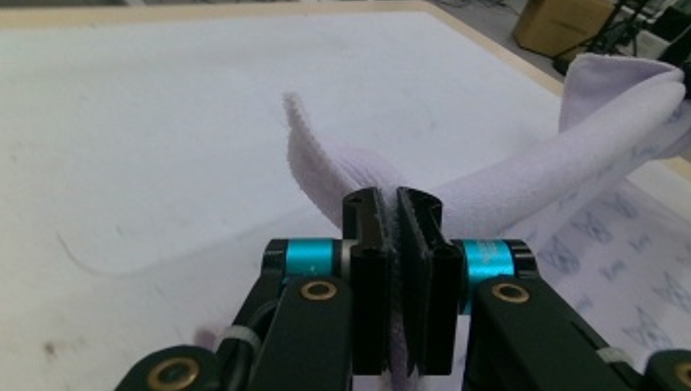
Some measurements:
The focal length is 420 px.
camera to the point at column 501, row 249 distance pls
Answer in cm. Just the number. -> 8.4
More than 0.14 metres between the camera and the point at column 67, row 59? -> Yes.
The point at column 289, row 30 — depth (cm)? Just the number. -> 40.1
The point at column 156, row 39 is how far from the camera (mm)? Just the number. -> 325
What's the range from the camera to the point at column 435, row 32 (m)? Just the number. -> 0.513
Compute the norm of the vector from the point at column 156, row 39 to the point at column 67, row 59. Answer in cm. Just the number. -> 6.8
